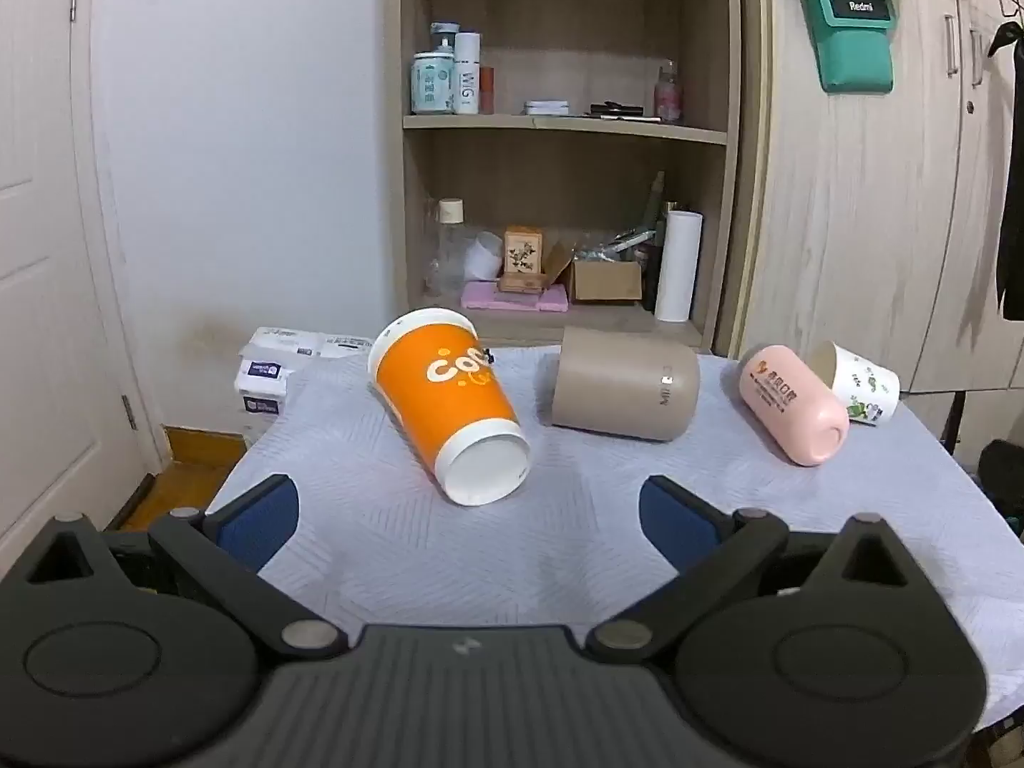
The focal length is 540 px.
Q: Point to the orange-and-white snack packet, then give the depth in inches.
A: Not in view.
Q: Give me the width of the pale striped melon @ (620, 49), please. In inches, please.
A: Not in this picture.
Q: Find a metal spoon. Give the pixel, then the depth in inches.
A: Not in the image.
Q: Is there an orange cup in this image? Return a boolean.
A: True
